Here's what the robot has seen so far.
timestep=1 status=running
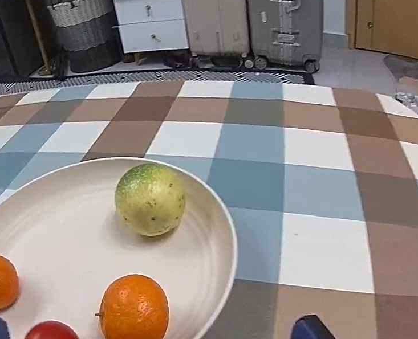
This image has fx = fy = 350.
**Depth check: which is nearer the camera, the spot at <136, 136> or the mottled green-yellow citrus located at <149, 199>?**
the mottled green-yellow citrus located at <149, 199>

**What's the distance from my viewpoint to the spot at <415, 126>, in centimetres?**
41.4 cm

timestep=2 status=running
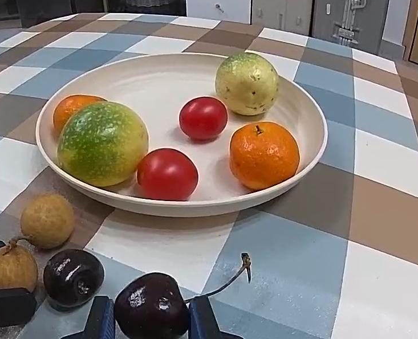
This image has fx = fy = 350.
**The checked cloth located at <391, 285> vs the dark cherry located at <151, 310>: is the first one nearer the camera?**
no

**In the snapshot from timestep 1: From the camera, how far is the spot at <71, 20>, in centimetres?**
187.9 cm

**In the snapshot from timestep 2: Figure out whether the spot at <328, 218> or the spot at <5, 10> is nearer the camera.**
the spot at <328, 218>

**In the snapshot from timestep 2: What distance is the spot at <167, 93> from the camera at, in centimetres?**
33.2 cm

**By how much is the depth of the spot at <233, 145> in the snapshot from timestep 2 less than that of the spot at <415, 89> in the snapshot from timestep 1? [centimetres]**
153.0 cm

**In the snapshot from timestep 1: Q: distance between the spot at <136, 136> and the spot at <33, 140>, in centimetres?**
14.4 cm

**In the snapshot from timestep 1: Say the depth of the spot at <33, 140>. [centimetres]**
41.8 cm

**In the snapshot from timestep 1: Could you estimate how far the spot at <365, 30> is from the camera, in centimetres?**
215.8 cm

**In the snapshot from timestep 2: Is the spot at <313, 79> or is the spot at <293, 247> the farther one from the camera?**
the spot at <313, 79>

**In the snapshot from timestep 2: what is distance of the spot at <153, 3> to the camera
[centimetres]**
205.3 cm

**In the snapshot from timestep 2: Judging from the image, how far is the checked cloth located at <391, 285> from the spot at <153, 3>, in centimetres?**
222.9 cm

